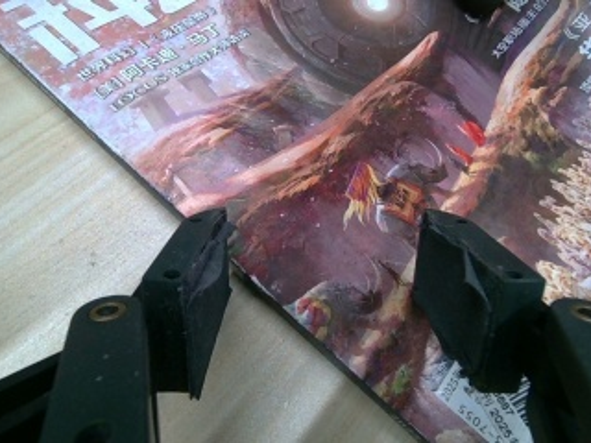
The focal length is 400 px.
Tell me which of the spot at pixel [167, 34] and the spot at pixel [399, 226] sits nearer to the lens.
The spot at pixel [399, 226].

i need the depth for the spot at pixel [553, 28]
17.4 cm.

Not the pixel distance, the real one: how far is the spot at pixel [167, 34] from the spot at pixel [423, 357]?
14.6 cm.

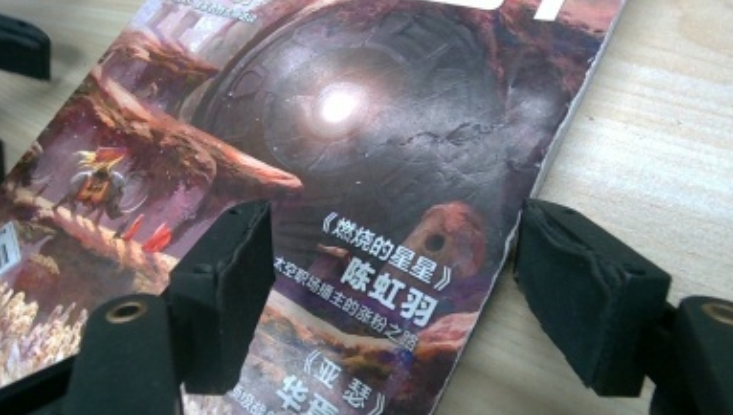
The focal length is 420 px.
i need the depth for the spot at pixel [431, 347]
10.3 cm.

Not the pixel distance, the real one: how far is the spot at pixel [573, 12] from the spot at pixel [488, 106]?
4.0 cm.

